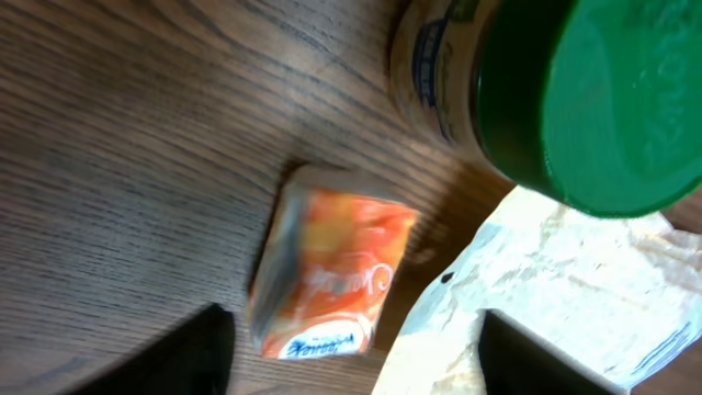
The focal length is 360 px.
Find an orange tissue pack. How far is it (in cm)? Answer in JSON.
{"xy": [342, 223], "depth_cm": 12.0}
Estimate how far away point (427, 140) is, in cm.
15.6
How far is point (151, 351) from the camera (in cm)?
6.7
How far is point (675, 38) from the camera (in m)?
0.069
